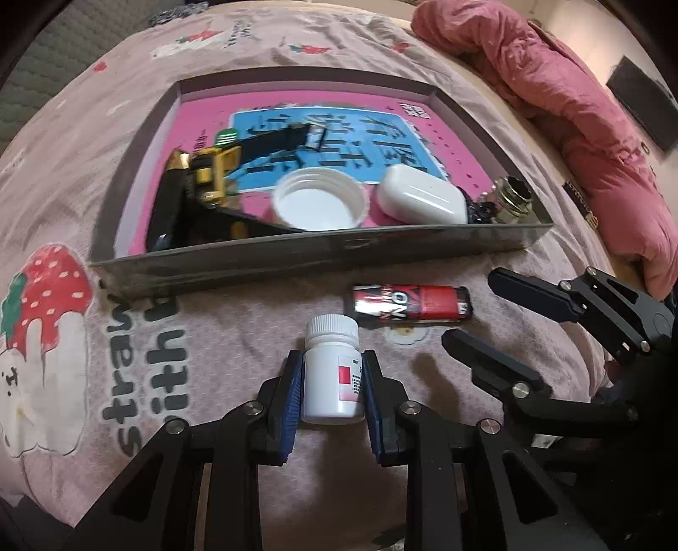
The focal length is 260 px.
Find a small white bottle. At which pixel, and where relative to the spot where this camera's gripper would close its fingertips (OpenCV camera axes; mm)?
(333, 373), offset (0, -2, -30)

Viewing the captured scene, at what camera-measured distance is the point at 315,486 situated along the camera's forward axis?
3.88 inches

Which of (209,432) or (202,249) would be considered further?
(202,249)

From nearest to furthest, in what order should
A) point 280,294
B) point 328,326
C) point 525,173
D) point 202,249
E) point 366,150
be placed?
point 202,249 → point 328,326 → point 280,294 → point 366,150 → point 525,173

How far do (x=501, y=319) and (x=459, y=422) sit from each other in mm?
80

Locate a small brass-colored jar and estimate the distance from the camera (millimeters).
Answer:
(514, 198), 146 millimeters

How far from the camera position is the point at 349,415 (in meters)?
0.095

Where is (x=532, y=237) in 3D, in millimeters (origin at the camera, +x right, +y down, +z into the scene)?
(155, -42, 159)

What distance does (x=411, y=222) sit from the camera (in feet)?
0.480

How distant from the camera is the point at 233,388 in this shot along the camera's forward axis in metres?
0.110

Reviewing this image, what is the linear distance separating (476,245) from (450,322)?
2.08 inches

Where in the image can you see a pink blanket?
(571, 114)

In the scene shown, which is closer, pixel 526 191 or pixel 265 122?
pixel 526 191

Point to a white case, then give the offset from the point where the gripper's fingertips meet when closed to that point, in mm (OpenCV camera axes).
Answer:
(419,196), offset (49, -89, 9)

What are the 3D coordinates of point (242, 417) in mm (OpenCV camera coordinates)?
(-30, 41, 73)

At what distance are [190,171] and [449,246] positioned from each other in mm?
144

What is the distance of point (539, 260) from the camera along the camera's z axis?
176 mm

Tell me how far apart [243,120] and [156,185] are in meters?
0.097

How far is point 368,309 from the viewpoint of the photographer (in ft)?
0.449

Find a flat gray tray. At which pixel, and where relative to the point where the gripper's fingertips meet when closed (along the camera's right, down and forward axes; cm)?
(321, 251), offset (-0.6, -5.2, -1.3)

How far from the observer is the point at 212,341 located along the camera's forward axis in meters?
0.118

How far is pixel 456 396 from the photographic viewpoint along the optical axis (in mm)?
128

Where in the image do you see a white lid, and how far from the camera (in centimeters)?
[320,203], 14.5 centimeters
